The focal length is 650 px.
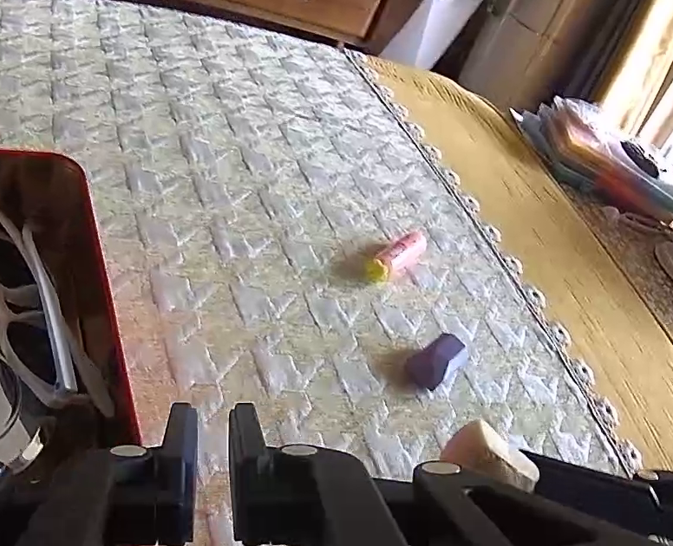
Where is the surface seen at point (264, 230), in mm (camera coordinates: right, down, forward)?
(-43, -26, 390)

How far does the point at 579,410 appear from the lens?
0.395 m

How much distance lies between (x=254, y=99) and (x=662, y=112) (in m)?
1.677

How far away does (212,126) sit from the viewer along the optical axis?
1.486 feet

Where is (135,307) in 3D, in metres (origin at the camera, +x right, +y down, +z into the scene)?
(-0.096, 0.017, 0.302)

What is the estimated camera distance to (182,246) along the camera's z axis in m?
0.348

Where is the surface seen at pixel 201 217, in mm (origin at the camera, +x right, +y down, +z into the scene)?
(-78, -32, 372)

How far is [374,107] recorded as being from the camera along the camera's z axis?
59.9 centimetres

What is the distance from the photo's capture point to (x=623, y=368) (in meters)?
0.459

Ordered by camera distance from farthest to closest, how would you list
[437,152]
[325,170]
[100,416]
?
[437,152], [325,170], [100,416]

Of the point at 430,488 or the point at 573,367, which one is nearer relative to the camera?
the point at 430,488

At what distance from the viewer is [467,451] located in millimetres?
180

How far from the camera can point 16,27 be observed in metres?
0.440

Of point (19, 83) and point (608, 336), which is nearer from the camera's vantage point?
point (19, 83)

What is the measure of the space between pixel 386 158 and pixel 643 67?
4.860 feet

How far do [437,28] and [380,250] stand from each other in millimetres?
1570

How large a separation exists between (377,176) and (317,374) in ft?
0.724

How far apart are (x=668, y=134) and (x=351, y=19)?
103.9 centimetres

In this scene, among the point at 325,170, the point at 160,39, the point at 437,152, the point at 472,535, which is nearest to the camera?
the point at 472,535

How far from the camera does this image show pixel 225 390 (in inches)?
11.40

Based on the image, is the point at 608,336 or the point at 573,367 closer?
the point at 573,367

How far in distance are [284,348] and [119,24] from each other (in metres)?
0.358

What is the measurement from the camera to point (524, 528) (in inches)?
3.18
